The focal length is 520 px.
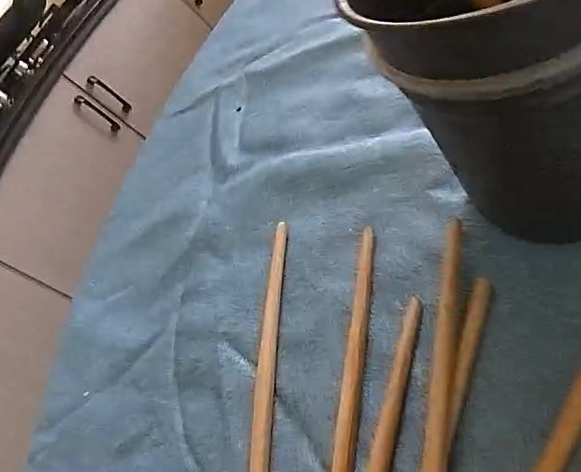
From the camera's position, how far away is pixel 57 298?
935mm

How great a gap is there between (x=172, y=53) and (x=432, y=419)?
122.2cm

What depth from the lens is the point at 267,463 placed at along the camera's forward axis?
7.33 inches

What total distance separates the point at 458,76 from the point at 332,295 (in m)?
0.12

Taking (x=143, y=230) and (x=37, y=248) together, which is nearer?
(x=143, y=230)

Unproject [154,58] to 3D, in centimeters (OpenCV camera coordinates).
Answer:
(-33.4, -43.2, 116.7)

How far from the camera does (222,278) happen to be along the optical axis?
0.861 feet

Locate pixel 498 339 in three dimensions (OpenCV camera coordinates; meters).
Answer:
(0.067, 0.032, 0.156)

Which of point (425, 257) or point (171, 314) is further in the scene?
point (171, 314)

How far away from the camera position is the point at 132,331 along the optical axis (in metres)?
0.29

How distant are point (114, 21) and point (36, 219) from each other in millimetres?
479

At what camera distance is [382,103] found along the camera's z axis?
261 millimetres

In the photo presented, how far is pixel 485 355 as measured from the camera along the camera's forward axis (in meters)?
0.16

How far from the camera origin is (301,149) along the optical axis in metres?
0.28

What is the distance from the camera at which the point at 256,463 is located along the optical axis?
0.19 metres

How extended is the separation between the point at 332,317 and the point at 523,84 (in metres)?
0.12

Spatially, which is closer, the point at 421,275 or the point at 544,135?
the point at 544,135

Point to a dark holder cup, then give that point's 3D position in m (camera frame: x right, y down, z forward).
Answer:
(523, 67), at (0.049, -0.041, 0.105)
